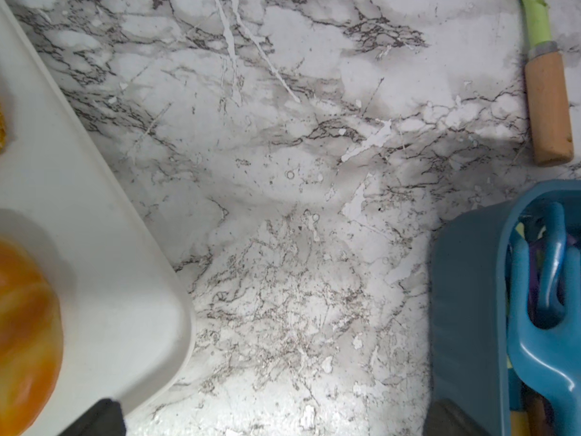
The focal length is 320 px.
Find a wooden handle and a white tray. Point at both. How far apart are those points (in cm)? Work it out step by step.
Wooden handle: pixel (547, 94), depth: about 23.7 cm
White tray: pixel (46, 195), depth: about 16.6 cm
Difference across the image: about 33.1 cm
Depth difference = 23.7 - 16.6 = 7.1 cm
Total distance = sqrt(difference across the image^2 + depth difference^2) = sqrt(33.1^2 + 7.1^2) = 33.9 cm
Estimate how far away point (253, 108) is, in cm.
20.0
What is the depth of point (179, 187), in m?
0.19
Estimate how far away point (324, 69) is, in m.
0.21
